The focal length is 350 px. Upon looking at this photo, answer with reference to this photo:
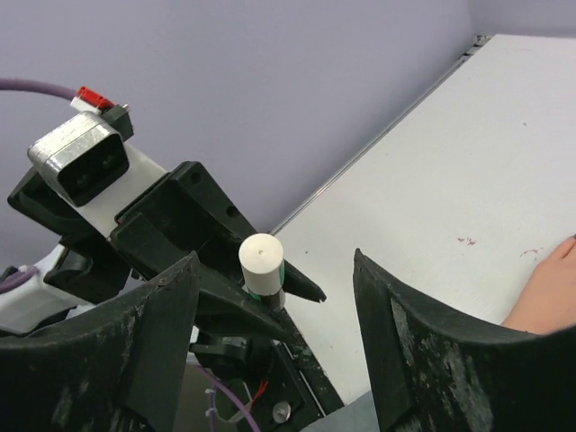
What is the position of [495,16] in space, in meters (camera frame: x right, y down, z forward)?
(0.435, -0.427, 0.741)

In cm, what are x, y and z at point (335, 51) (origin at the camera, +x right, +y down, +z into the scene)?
(8.7, -32.4, 68.6)

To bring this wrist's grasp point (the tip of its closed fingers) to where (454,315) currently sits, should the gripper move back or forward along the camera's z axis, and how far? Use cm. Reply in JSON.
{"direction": "back", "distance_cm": 6.5}

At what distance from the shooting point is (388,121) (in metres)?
0.82

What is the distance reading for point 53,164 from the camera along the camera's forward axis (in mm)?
173

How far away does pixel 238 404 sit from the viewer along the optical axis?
18.32 inches

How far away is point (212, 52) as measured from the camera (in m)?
0.59

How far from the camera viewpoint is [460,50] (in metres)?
0.82

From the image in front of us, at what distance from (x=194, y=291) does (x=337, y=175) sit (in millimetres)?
655

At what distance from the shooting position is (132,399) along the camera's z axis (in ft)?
0.28

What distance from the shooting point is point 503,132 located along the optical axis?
0.59 metres

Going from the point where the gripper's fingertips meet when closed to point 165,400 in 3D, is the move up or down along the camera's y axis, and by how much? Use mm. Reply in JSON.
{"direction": "down", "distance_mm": 35}

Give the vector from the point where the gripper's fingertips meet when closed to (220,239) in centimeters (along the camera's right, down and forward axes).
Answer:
(-4.3, -0.4, 10.0)

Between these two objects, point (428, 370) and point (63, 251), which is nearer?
point (428, 370)

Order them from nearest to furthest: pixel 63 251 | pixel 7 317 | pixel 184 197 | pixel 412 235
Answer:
pixel 184 197, pixel 63 251, pixel 7 317, pixel 412 235

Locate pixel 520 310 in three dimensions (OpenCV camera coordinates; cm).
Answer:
(25.2, 10.2, 38.2)

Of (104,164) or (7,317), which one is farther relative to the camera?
(7,317)

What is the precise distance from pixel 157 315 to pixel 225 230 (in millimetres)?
135

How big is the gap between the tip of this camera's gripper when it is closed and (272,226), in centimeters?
67.2

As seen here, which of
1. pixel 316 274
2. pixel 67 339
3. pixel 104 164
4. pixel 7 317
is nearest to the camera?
pixel 67 339

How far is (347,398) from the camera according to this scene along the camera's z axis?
473 mm

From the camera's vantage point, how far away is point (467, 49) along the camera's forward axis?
819 mm

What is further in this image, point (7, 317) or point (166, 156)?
point (166, 156)

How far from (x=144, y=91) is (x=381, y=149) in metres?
0.46

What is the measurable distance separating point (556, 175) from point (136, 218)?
1.824 feet

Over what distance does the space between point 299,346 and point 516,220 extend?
1.213 feet

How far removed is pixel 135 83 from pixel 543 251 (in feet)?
2.10
